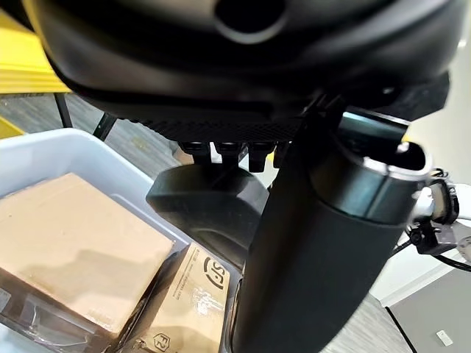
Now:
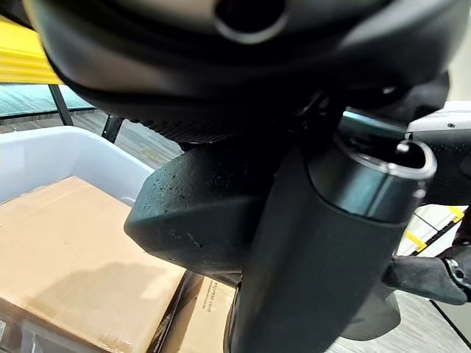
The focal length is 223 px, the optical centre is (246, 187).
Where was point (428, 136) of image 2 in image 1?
hidden
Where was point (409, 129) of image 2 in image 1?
hidden
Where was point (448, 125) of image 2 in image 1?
hidden
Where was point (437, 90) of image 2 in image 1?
on the gripper
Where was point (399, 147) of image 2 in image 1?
on the gripper
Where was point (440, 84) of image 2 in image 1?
on the gripper
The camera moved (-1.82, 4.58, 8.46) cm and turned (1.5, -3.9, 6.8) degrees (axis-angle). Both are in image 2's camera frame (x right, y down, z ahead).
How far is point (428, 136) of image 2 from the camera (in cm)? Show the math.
Same point in image 1: hidden, so can't triangulate
Depth by eye: about 14.7 cm
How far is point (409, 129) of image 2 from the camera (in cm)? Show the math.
Same point in image 1: hidden, so can't triangulate
Depth by eye: about 14.7 cm
